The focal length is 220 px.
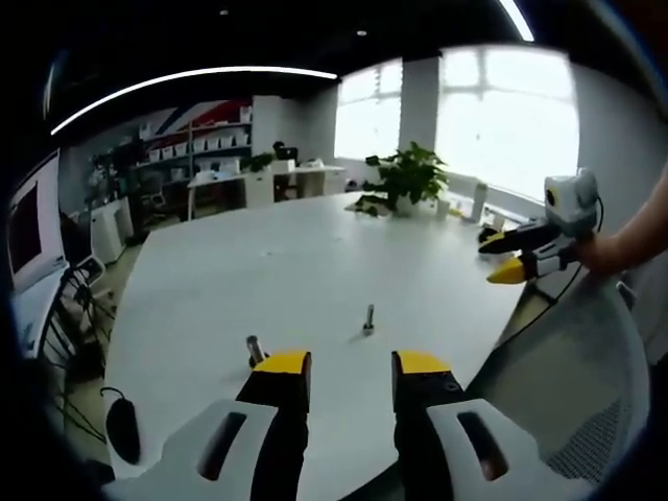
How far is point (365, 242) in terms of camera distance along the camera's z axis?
0.716 metres

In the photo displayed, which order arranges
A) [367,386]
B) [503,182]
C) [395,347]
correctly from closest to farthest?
[367,386], [395,347], [503,182]

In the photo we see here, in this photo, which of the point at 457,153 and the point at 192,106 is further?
the point at 192,106

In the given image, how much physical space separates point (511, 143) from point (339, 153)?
125.48 inches

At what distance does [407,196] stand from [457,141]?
6.710 feet

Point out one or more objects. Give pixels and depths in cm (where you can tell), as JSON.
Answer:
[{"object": "thin threaded stud", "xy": [368, 318], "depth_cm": 35.9}, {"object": "white table", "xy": [292, 271], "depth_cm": 53.5}, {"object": "black mouse", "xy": [122, 428]}, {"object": "potted plant", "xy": [407, 177], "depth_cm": 91.4}, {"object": "thicker metal post", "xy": [254, 350], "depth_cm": 25.6}]

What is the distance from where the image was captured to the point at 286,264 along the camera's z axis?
56.6 cm

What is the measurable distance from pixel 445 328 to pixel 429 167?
803mm

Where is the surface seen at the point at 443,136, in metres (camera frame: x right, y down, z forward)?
(1.218, -1.536, 2.360)

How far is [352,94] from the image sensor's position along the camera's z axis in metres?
3.378

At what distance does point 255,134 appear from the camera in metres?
4.347

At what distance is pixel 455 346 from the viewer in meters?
0.336

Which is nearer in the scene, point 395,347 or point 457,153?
point 395,347

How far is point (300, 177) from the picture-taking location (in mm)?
3785

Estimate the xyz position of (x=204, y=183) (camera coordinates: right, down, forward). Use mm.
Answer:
(-1889, -949, 2336)

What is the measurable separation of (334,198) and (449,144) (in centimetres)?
202.8

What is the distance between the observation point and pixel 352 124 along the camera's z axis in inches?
142.63

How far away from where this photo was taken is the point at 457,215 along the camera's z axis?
3.687ft
